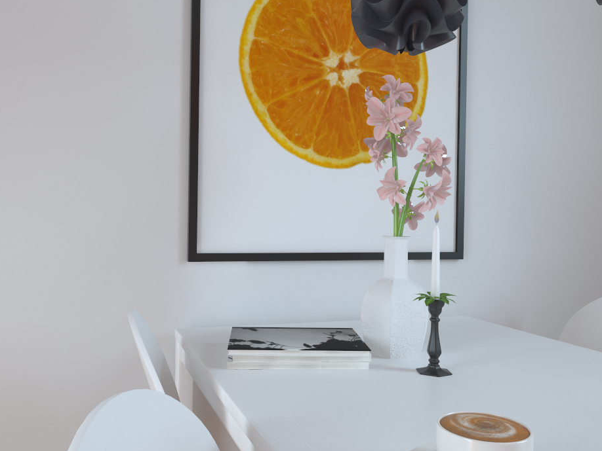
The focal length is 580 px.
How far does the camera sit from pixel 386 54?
5.30 feet

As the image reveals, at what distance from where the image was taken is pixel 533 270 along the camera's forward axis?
1.82 meters

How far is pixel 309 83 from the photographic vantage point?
60.5 inches

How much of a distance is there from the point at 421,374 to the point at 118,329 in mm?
739

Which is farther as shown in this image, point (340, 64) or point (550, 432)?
point (340, 64)

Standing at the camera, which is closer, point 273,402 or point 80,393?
point 273,402

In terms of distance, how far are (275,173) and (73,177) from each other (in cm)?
50

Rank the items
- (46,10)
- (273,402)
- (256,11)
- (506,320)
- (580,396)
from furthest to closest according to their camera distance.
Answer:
1. (506,320)
2. (256,11)
3. (46,10)
4. (580,396)
5. (273,402)

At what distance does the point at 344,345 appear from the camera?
1082 millimetres

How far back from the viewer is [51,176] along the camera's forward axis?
4.35 feet

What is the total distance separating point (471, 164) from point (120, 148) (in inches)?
39.3

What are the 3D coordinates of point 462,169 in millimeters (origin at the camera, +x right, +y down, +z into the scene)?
(466, -163, 1702)

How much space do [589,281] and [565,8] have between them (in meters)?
0.86

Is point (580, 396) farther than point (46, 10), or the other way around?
point (46, 10)

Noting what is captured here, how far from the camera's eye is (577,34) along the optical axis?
6.11ft

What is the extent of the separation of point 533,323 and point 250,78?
113 cm

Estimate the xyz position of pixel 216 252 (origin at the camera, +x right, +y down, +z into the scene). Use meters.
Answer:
(-0.21, 0.07, 1.46)

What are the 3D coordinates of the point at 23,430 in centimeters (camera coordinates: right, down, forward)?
(-64, 47, 132)

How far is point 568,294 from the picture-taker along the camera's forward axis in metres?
1.87

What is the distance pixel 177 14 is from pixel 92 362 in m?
0.87

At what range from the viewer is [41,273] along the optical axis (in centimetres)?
132

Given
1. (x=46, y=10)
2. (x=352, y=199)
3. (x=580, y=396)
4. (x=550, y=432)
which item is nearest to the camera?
(x=550, y=432)

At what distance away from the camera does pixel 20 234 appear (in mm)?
1303
